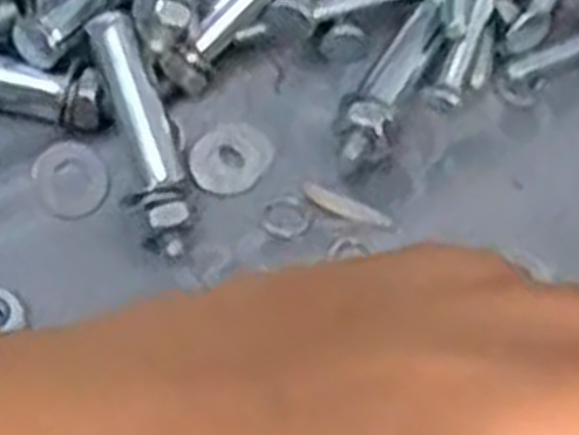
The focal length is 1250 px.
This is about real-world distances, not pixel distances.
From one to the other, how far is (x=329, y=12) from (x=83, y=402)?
0.447 feet

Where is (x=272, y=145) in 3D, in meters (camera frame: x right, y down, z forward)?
(-0.004, -0.017, 0.286)

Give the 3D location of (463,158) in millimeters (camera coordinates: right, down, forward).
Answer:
(40, -14, 293)

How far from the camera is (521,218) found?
0.28 meters

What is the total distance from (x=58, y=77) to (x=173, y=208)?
0.145ft

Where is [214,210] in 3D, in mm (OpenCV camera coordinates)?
(-17, -2, 277)

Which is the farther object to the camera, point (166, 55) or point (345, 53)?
point (345, 53)

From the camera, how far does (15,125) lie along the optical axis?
0.28 m

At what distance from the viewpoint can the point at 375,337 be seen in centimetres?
19.5

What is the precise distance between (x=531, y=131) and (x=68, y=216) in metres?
0.11

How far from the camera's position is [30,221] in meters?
0.27

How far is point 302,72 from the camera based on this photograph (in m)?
0.30

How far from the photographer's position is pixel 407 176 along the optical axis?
28.7 centimetres

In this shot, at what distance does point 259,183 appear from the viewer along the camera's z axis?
28.4 centimetres

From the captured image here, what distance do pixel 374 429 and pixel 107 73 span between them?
12.3 centimetres

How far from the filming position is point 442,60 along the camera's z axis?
295 millimetres

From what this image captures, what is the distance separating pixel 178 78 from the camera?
0.914 feet

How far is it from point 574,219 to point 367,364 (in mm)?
113

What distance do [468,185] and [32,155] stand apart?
0.10 m
